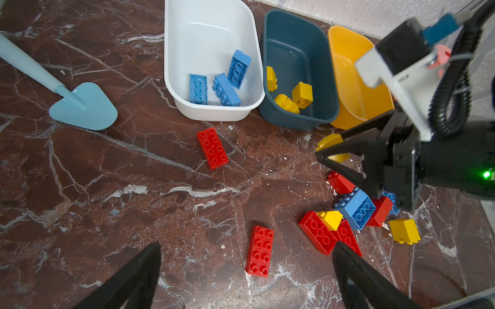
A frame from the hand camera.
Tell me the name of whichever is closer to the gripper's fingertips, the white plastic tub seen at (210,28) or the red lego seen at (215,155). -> red lego
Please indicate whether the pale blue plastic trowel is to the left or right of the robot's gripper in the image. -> left
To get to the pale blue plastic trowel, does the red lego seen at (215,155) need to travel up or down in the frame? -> up
